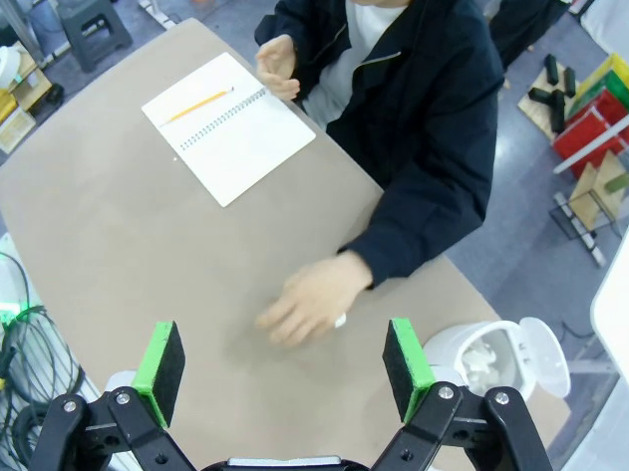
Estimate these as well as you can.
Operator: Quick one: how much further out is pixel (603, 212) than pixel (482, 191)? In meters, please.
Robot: roughly 0.80 metres
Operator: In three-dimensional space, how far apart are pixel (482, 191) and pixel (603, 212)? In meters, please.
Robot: roughly 1.37 metres
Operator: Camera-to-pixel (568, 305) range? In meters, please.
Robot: roughly 1.56 metres
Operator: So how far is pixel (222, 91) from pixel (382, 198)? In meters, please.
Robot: roughly 0.37 metres
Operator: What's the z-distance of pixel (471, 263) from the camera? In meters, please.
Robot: roughly 1.57 metres
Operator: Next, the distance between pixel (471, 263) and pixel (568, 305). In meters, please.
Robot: roughly 0.66 metres
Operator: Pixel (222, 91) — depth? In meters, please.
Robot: roughly 0.65 metres
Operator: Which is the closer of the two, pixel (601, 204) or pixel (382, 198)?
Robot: pixel (382, 198)
